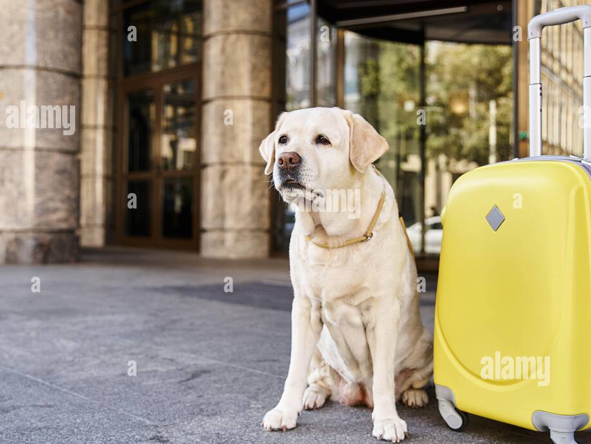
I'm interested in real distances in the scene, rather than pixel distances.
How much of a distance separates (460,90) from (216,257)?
6.20 m

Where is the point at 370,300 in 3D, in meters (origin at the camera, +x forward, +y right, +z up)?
(2.92, 0.33, -0.34)

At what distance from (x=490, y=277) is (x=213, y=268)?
380 inches

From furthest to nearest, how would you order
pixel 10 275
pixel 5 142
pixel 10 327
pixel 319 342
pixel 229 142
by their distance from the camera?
pixel 229 142
pixel 5 142
pixel 10 275
pixel 10 327
pixel 319 342

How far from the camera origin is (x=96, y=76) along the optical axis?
19326 mm

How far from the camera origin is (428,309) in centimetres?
659

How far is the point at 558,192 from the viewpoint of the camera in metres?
2.41

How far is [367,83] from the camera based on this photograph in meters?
12.6

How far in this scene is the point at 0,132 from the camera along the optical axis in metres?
11.9

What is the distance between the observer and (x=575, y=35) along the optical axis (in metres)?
7.30

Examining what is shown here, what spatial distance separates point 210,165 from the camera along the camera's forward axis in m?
14.7

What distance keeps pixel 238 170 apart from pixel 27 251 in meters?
4.53

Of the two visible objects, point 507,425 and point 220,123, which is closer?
point 507,425

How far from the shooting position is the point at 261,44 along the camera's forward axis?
1438 cm

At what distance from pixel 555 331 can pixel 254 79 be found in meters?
12.5

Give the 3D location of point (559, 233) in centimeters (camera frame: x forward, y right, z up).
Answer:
(241, 97, -4)

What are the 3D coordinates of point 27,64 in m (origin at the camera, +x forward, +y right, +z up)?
(11.96, -4.70, 2.75)

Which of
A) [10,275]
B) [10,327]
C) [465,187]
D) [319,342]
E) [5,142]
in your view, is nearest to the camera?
[465,187]

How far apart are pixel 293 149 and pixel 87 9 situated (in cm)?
1851

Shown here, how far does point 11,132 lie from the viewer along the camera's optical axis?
1193 centimetres

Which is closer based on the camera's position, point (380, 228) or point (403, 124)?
point (380, 228)

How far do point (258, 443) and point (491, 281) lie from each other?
1158 mm

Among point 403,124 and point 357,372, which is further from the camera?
point 403,124
